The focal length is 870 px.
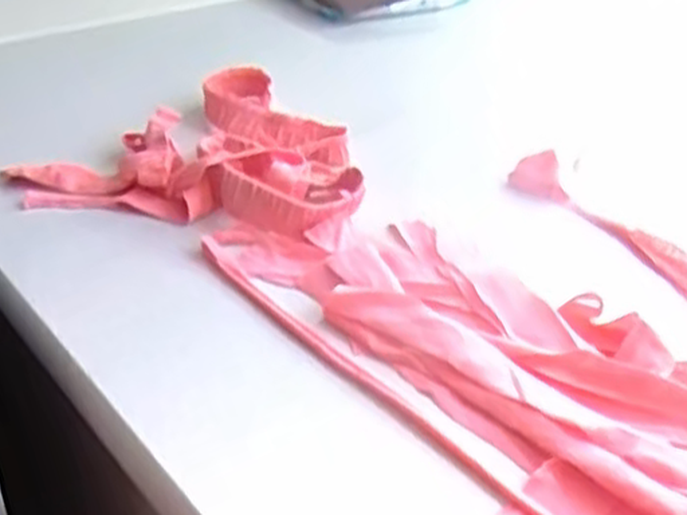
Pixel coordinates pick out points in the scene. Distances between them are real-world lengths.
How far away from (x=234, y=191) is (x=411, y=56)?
17.51 inches

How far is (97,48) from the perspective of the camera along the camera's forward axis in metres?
0.765

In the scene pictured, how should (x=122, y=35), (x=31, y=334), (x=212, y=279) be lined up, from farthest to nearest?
(x=122, y=35), (x=212, y=279), (x=31, y=334)

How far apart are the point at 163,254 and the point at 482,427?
0.219m

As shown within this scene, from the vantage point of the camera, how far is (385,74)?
2.998 feet

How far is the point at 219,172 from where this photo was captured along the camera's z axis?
1.712 feet

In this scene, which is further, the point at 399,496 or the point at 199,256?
the point at 199,256

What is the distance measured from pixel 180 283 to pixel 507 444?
0.217 metres

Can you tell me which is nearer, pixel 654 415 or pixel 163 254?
pixel 654 415

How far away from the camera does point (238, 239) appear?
0.526 meters

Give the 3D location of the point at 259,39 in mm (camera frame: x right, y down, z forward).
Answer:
(-79, -207, 833)

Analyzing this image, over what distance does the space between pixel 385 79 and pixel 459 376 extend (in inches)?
21.75

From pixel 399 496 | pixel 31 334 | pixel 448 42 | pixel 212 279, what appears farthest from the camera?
pixel 448 42

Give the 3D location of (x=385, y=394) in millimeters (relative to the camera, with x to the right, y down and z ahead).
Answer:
(20, 66, 419)

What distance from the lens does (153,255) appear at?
0.524m

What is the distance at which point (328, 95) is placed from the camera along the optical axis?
90.4 centimetres

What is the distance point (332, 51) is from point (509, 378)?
1.705 feet

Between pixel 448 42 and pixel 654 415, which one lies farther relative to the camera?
pixel 448 42

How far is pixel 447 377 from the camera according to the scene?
42.8 centimetres

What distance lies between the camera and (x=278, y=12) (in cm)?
84.0

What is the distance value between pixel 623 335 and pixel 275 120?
11.08 inches

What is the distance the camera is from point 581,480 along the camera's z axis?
1.231 ft

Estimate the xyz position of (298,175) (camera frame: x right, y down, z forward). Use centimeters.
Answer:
(-2.8, -5.1, 54.1)
